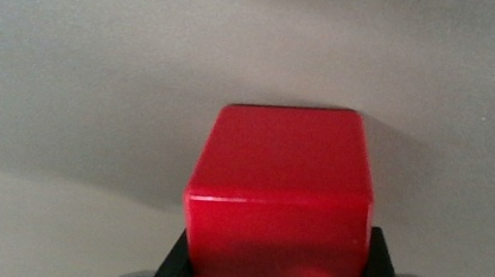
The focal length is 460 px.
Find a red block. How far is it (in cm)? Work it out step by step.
Pixel: (279, 197)
Endpoints: (187, 211), (369, 218)
Size in the image = sqrt((369 - 187)^2 + (218 - 211)^2) = 182 px
Actual size: about 4.9 cm
Depth = focal length * actual size / size in the image = 460 * 4.9 / 182 = 12.4 cm
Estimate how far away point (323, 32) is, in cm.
15.2
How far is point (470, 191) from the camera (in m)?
0.17
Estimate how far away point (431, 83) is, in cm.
15.7
